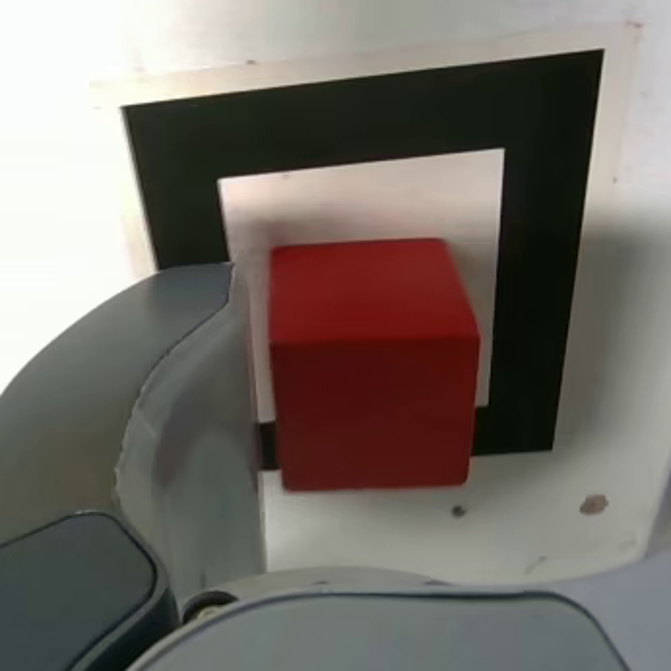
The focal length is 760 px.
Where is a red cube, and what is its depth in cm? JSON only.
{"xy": [375, 340], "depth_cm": 14.2}
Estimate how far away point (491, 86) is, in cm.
15.3
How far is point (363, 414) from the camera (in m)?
0.150
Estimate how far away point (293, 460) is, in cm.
15.6
